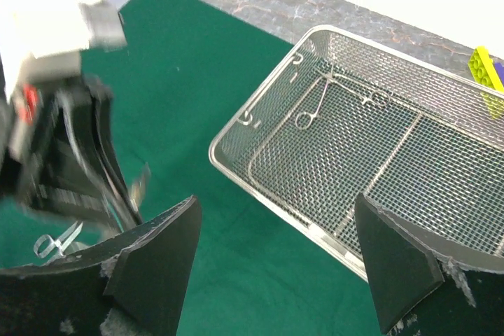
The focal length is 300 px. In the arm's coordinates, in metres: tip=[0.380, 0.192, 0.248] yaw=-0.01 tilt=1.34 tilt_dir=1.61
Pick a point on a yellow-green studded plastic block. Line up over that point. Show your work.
Yellow-green studded plastic block: pixel (481, 66)
Going straight down, the gripper lands at: (315, 267)
Gap right in the picture ~ 0.237 m
Gap up in the picture ~ 0.247 m
Picture right, in the arm's axes = (cos(yaw), sin(yaw)) = (cos(-0.01), sin(-0.01)) = (1.000, -0.010)
Picture up, in the arm's axes = (-sin(yaw), cos(yaw)) = (0.010, 1.000)
Move = gap right * picture right + gap up * picture up = 0.237 * (1.000, -0.010) + 0.247 * (0.010, 1.000) = (0.239, 0.245) m
Goal = tip + move = (0.380, 0.192) + (0.239, 0.245) = (0.619, 0.437) m
Distance to move = sqrt(0.239**2 + 0.245**2) = 0.342 m
Already lined up (within 0.02 m)? 0.342 >= 0.02, so no
